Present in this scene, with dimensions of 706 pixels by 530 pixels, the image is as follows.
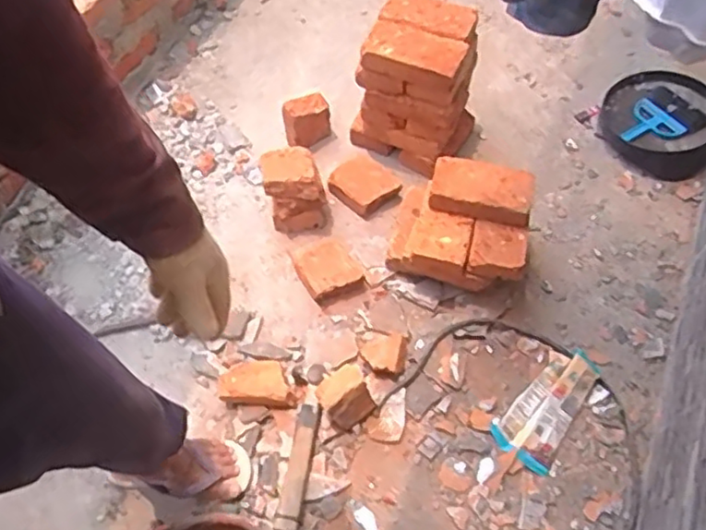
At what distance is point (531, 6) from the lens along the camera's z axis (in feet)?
2.575

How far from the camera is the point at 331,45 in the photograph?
1.727 m

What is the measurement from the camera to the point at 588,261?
1.367 metres

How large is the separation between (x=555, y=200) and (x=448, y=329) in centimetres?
41.8

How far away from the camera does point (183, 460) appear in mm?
1103

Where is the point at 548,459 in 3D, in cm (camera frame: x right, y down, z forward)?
(34.9, 34.6, 113.9)

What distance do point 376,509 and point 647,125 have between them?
41.25 inches

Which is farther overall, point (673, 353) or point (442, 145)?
point (442, 145)

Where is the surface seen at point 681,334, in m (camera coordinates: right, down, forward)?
(0.630, 0.134, 1.221)

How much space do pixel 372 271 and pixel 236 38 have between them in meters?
0.825

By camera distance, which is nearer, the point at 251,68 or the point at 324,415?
the point at 324,415

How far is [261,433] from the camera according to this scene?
1.164 m

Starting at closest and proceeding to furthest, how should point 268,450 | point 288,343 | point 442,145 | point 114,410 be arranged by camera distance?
point 114,410 < point 268,450 < point 288,343 < point 442,145

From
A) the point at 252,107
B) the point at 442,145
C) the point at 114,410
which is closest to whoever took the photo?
the point at 114,410

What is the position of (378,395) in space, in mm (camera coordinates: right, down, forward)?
(48, 243, 1199)

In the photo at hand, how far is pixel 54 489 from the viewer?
111.7cm

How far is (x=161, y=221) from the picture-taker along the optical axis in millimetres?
504

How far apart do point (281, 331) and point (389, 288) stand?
23.7 cm

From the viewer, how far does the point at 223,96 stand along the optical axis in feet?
5.312

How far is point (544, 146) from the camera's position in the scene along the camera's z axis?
153.2 centimetres

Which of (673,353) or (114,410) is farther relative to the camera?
(673,353)

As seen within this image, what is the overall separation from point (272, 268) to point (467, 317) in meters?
0.419

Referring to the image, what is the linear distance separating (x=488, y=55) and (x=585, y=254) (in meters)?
0.662
